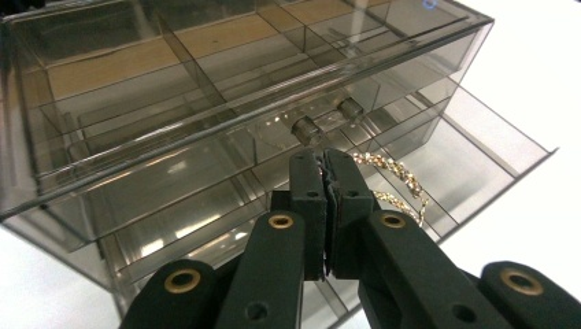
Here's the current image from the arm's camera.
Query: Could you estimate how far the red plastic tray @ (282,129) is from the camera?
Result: I don't see a red plastic tray.
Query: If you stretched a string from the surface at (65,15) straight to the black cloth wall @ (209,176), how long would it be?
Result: No black cloth wall in view, so I can't say.
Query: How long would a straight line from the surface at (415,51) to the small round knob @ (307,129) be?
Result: Roughly 6.7 cm in a straight line.
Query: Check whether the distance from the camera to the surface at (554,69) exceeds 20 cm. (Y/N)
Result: Y.
